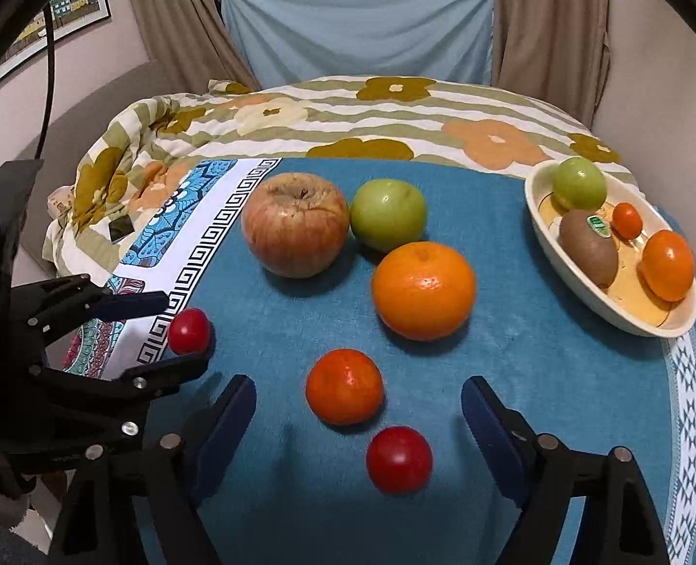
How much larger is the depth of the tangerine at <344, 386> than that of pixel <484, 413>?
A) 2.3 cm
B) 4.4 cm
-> B
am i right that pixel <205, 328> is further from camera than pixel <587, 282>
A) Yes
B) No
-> A
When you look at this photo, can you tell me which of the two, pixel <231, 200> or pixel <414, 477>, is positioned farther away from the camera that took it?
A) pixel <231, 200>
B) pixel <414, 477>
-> A
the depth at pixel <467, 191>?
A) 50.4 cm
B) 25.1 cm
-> B
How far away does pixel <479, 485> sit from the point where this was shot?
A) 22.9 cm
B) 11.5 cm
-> B
